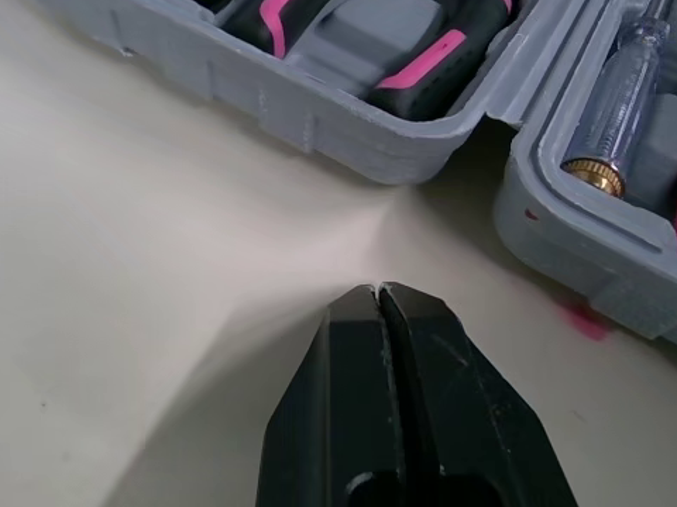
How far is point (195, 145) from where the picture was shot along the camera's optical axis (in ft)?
0.37

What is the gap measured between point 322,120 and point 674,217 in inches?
2.96

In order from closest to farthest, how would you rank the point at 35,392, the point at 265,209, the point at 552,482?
1. the point at 552,482
2. the point at 35,392
3. the point at 265,209

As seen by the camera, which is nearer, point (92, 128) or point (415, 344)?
point (415, 344)

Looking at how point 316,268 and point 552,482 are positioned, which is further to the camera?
point 316,268

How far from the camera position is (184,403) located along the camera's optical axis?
8.7cm

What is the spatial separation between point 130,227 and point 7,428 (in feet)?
0.13

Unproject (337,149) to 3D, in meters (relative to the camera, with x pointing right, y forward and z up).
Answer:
(0.000, 0.108, 0.020)

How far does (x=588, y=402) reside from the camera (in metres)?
0.10

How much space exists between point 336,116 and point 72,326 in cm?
5.8

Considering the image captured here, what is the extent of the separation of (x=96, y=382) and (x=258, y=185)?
0.05m

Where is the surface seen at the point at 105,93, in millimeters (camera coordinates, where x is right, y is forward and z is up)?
(-50, 117, 34)

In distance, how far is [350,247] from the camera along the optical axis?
0.347 ft

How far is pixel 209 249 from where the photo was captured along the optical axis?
0.332 feet

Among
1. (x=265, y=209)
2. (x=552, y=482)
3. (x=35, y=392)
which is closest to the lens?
(x=552, y=482)

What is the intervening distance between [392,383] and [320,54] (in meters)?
0.08

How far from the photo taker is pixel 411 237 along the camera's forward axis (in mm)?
109

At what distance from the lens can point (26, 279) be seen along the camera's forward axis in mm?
94

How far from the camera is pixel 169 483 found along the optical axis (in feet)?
0.26

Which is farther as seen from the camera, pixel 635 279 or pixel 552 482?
pixel 635 279

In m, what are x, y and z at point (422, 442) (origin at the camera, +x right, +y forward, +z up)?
(0.009, 0.062, -0.021)

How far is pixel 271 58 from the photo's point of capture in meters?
0.10

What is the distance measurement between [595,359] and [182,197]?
82 mm
